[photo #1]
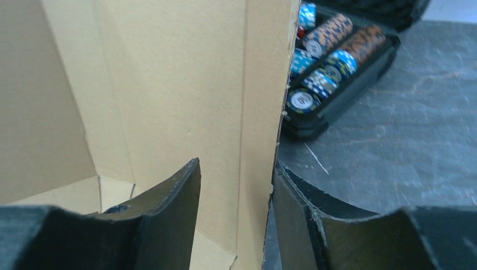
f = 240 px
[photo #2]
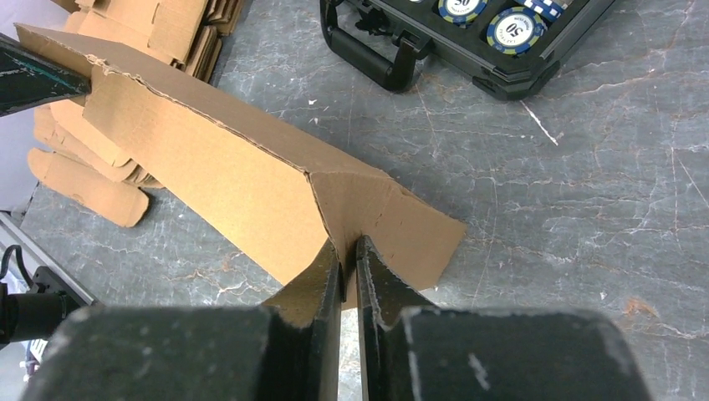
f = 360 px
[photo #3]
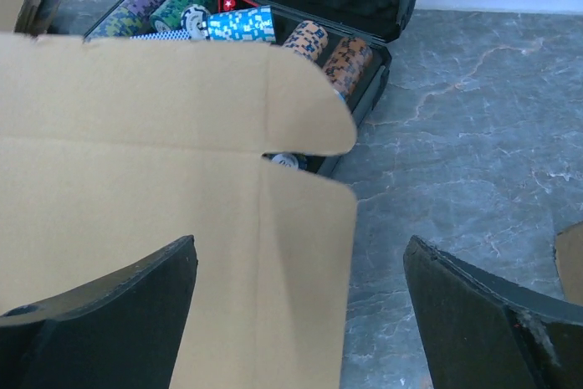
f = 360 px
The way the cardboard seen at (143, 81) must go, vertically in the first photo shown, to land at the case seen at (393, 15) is up.
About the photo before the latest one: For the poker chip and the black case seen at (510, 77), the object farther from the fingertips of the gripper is the poker chip.
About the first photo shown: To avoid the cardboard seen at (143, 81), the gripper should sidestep right.
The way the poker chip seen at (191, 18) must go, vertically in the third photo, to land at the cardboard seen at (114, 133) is down.
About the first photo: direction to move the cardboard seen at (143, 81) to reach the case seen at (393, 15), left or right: right
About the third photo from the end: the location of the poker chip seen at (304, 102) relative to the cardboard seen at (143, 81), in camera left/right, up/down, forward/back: 16.5 centimeters to the right, 0.4 centimeters down and 10.5 centimeters forward
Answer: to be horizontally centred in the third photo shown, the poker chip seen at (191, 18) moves right.
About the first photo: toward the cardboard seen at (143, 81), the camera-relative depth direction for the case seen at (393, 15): closer
